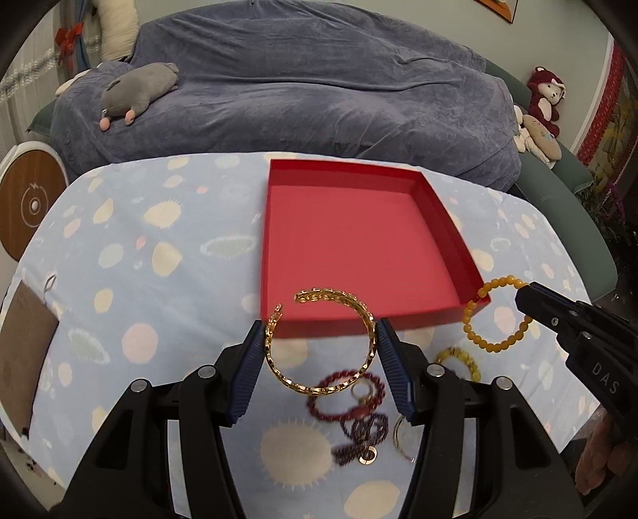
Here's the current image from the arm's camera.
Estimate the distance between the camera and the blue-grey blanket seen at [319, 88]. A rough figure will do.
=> 86cm
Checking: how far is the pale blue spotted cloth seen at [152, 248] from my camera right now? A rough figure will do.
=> 26cm
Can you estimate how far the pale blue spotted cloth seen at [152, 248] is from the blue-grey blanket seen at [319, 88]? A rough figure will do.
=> 95cm
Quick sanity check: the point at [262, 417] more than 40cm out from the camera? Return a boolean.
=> False
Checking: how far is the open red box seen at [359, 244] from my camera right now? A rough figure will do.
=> 31cm
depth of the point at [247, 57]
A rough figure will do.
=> 83cm
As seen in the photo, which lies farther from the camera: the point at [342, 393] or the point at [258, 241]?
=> The point at [258, 241]
